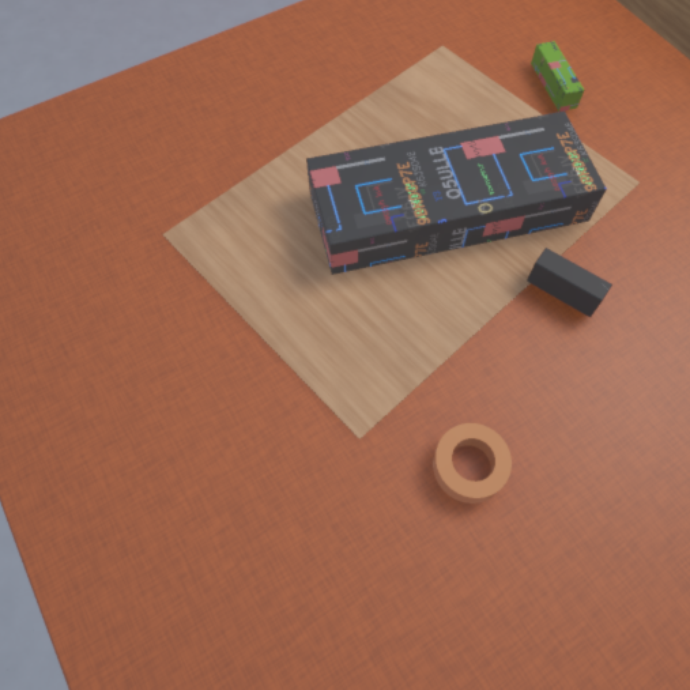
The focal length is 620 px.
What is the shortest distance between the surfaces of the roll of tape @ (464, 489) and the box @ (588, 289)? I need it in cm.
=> 14.0 centimeters.
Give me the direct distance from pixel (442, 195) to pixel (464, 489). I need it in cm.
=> 24.2 centimeters.
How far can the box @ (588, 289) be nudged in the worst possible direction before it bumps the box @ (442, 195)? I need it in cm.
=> 3.4 centimeters.
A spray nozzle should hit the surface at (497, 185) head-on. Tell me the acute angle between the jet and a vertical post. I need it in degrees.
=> 0 deg.
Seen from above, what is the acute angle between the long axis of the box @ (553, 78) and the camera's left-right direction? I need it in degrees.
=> 75 deg.
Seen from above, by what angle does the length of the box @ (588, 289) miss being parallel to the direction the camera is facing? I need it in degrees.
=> 51 deg.
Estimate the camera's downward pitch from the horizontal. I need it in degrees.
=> 65 deg.
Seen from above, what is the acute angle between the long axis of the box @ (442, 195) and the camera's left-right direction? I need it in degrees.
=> 13 deg.
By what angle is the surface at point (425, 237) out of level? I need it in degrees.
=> 90 deg.
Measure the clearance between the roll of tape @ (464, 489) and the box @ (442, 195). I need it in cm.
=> 16.1 centimeters.
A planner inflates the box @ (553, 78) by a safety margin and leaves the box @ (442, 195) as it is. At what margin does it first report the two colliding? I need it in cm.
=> 5.1 centimeters.
